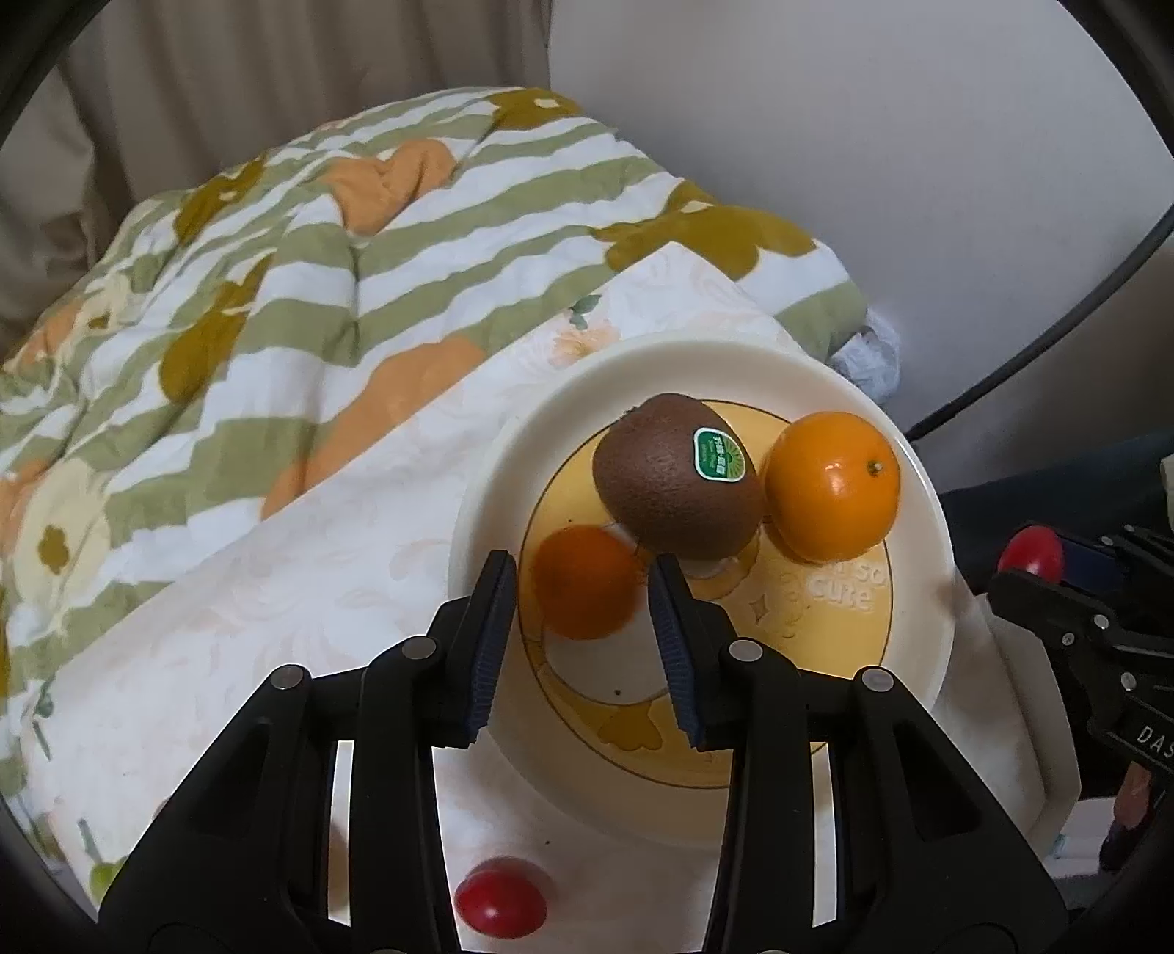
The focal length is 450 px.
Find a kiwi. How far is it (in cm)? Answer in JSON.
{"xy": [672, 487], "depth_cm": 14.0}
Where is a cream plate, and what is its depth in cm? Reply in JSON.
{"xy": [513, 456], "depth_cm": 15.5}
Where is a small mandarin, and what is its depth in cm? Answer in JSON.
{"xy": [582, 583], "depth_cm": 13.8}
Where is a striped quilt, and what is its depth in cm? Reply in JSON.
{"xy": [330, 243], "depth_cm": 45.4}
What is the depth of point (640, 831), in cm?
10.0
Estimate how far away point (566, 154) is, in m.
0.590
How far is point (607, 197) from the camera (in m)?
0.559
